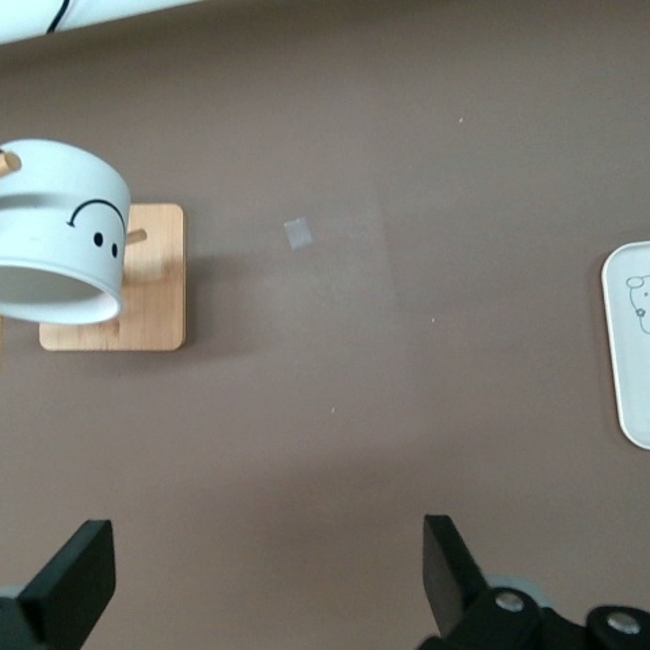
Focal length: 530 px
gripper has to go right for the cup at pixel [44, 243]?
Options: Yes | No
No
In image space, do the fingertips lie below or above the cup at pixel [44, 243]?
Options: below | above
below
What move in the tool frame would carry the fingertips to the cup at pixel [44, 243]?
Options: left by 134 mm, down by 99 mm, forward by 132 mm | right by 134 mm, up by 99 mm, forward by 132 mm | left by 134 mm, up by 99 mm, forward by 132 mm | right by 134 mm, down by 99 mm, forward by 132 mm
left by 134 mm, up by 99 mm, forward by 132 mm
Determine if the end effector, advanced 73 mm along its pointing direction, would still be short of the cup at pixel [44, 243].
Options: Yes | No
Yes
